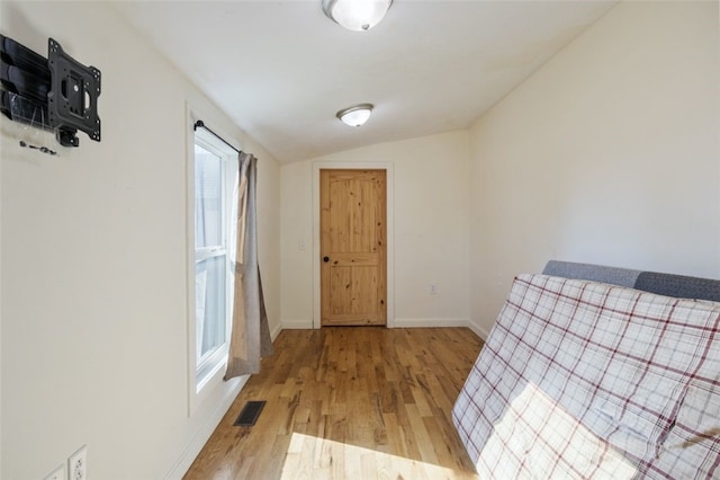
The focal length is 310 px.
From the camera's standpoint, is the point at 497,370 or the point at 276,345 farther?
the point at 276,345

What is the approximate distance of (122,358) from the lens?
1145mm

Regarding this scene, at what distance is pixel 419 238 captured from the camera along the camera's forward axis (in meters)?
3.98

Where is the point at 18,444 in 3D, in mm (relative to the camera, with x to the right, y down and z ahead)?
(-864, 517, 772)

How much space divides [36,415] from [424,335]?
338 centimetres

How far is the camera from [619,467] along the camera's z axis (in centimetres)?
101

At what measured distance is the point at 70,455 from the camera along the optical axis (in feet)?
3.02

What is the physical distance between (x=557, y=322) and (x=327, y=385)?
5.73 feet

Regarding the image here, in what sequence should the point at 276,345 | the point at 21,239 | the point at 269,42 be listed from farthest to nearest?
the point at 276,345 → the point at 269,42 → the point at 21,239

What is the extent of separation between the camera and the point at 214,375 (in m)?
1.98

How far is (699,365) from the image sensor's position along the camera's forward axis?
0.95m

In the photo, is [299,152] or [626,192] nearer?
[626,192]

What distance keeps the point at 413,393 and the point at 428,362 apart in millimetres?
623

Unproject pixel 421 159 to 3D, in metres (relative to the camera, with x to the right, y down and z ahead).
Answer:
(0.79, -1.04, 3.96)

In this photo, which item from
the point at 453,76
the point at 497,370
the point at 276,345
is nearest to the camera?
the point at 497,370

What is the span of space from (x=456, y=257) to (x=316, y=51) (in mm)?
3065

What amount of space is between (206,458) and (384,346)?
2.01 metres

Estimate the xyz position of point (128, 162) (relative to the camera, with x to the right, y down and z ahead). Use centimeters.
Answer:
(-90, -30, 119)

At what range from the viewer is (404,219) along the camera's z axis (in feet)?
13.0

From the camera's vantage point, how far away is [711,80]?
4.05 ft

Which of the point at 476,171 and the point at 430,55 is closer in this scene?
the point at 430,55

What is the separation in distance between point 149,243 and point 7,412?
2.29 ft

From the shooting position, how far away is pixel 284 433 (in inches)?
74.5
